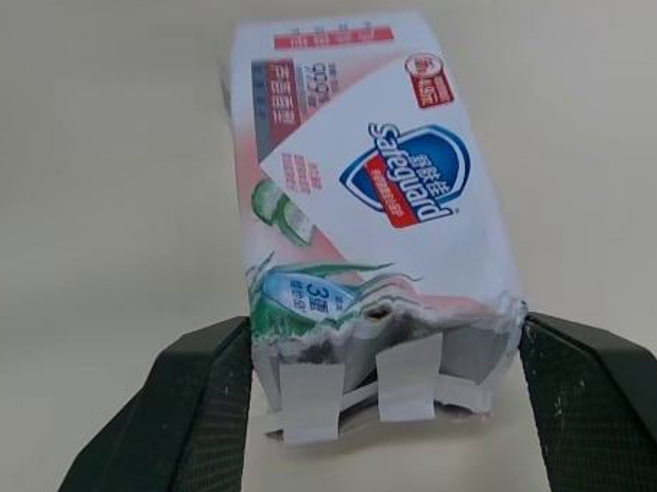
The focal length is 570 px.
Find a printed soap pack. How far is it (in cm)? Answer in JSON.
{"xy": [387, 306], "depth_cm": 9.3}
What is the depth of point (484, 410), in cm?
11.2
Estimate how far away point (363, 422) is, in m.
0.111
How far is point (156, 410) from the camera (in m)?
0.067
